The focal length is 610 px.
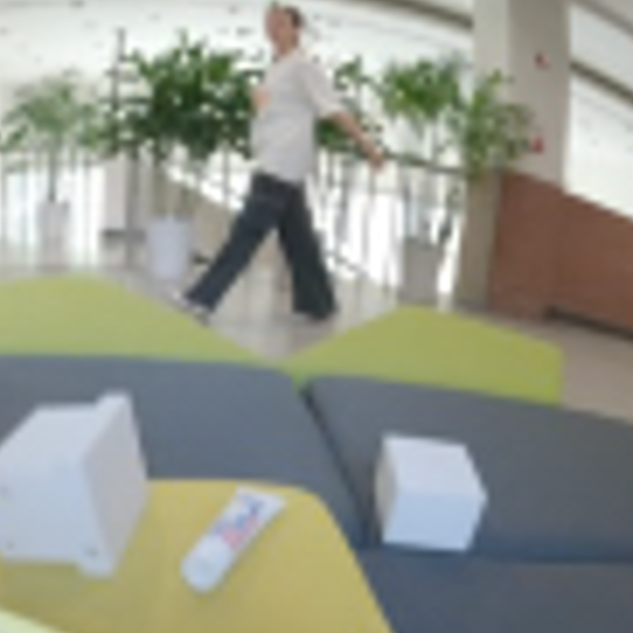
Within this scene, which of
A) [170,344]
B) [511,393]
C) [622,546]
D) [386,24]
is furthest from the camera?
[386,24]

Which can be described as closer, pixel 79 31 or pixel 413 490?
pixel 413 490

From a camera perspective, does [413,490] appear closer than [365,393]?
Yes

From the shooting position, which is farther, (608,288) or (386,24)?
(386,24)

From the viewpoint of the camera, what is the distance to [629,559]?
549 millimetres

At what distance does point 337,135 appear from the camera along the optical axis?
3.948 m

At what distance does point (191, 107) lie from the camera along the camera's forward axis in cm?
355.0

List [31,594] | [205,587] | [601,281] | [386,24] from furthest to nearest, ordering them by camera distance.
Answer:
[386,24] > [601,281] > [205,587] > [31,594]

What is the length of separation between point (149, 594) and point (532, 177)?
4.938 m

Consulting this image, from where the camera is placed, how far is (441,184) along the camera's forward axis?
15.541 ft

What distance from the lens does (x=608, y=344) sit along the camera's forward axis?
4550mm

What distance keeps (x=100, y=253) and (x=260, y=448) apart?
14.249ft

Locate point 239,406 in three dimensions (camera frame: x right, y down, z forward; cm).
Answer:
(-9.6, 11.3, 75.7)

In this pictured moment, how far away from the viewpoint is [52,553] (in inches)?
12.56

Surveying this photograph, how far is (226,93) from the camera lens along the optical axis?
11.821 feet

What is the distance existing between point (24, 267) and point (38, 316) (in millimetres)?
3269

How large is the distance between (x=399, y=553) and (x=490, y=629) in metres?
0.112

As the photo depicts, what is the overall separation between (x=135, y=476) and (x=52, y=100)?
18.074 ft

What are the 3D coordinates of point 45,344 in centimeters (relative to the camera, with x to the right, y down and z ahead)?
(-46.8, 3.3, 99.5)

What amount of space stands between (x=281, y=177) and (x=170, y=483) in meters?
2.525

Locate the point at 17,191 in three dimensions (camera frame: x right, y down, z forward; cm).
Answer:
(-264.3, -130.9, 512.3)

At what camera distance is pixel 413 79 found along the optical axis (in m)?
4.060

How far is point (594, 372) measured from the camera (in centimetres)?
343.6
